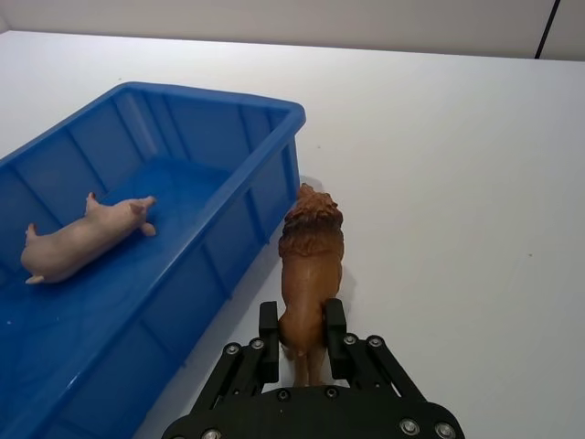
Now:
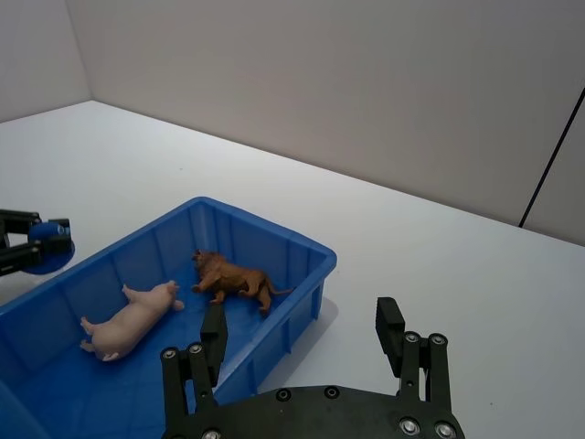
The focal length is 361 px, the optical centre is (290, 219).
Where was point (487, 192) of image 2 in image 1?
[491, 22]
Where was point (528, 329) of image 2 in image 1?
[564, 164]
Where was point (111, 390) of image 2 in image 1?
[50, 325]
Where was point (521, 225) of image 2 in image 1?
[537, 56]
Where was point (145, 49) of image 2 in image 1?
out of view
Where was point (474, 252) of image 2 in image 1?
[483, 95]
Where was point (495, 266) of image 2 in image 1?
[512, 105]
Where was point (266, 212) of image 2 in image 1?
hidden
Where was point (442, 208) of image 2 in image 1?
[437, 58]
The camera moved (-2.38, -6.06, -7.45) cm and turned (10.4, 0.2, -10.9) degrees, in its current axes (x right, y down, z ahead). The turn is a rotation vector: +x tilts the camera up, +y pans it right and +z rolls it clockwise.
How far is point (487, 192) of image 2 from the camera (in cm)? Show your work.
In image 1: (491, 22)
Lens distortion: small
Corrected for the turn = (491, 22) rotated by (-10.4, -0.2, 10.9) degrees = (501, 137)
Parallax in y = 137 - 192 = -55 px
Pixels from centre = 137 - 219 = -82 px
Depth = (focal length * move down - pixels from centre * move ahead) / parallax = (361 * (-6.06) - (-82) * (-7.45)) / (-55) = (-2187.66 - 610.9) / (-55) = -2798.56 / (-55) = 50.9 cm
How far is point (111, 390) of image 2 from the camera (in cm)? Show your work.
In image 1: (50, 325)
Lens distortion: small
Corrected for the turn = (50, 325) rotated by (-10.4, -0.2, 10.9) degrees = (10, 349)
Parallax in x = 10 - 111 = -101 px
Pixels from centre = 10 - 290 = -280 px
Depth = (focal length * move right - pixels from centre * move ahead) / parallax = (361 * (-2.38) - (-280) * (-7.45)) / (-101) = (-859.18 - 2086) / (-101) = -2945.18 / (-101) = 29.2 cm
